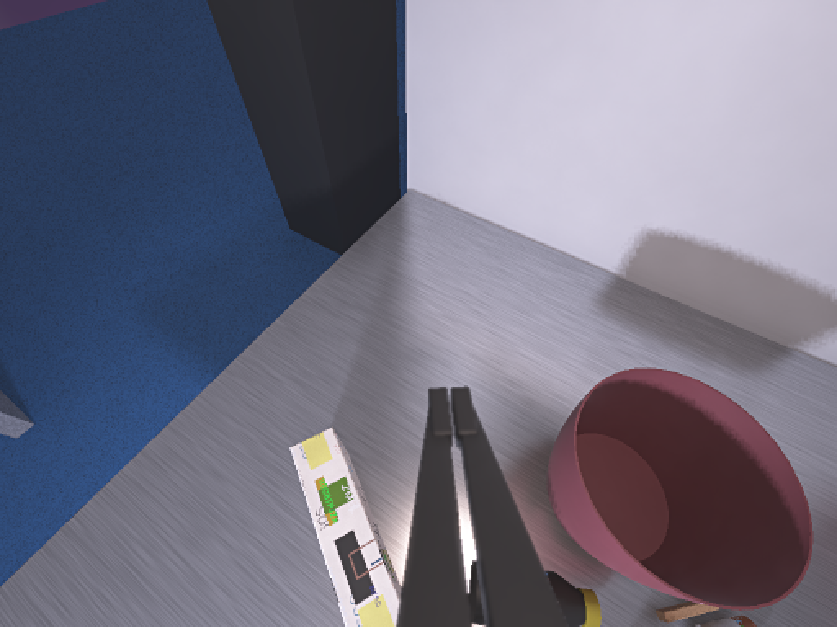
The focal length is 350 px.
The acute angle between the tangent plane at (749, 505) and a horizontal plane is 83°.
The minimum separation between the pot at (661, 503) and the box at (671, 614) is 37 millimeters.
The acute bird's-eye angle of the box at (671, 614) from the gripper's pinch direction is 8°.
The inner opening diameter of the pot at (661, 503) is 184 millimeters.
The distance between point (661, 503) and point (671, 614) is 105 millimeters.
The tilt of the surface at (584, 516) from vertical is 4°.
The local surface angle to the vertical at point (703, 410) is 5°.
